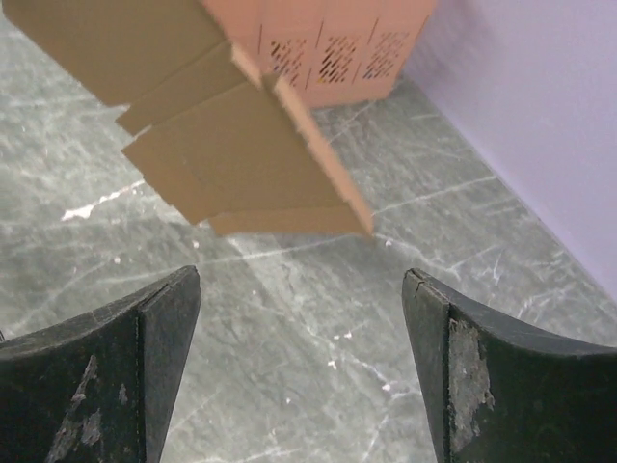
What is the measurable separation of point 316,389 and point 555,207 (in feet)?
1.56

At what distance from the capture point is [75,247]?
1.501 ft

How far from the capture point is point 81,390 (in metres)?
0.08

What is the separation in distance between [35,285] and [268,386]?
0.962 ft

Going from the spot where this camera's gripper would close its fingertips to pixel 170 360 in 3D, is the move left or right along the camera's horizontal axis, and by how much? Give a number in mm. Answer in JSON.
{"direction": "left", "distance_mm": 45}

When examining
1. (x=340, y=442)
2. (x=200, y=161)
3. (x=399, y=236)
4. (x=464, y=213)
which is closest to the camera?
(x=200, y=161)

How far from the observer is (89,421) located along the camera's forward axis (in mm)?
81

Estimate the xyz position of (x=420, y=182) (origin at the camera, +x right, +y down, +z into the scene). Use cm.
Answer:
(16.9, -7.4, 61.0)

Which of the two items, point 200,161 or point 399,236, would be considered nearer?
point 200,161

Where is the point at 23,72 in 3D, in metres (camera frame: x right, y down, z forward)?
(-0.421, -0.225, 0.541)

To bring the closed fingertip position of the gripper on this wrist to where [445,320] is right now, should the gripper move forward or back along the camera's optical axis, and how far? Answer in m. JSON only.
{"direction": "back", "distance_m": 0.044}

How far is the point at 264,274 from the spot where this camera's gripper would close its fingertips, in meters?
0.35

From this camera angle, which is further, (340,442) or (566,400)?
(340,442)

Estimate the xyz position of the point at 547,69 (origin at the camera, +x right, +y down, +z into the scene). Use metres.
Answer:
(0.323, -0.221, 0.523)

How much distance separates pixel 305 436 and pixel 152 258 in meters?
0.28

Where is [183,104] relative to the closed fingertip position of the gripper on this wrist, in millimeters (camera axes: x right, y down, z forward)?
(-105, -118, 158)

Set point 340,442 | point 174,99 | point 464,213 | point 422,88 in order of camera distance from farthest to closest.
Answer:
point 422,88
point 464,213
point 340,442
point 174,99

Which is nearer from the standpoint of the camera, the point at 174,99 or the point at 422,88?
the point at 174,99

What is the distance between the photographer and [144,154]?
1.323 feet

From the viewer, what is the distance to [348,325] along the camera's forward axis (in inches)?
19.25

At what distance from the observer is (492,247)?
58.7 cm

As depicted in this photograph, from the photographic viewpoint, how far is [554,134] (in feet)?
1.83

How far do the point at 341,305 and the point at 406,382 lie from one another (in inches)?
4.90

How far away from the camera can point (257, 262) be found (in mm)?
498

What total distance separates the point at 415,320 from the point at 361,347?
36.3 centimetres

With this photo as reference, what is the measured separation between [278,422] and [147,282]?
22.7cm

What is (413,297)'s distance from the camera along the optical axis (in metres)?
0.14
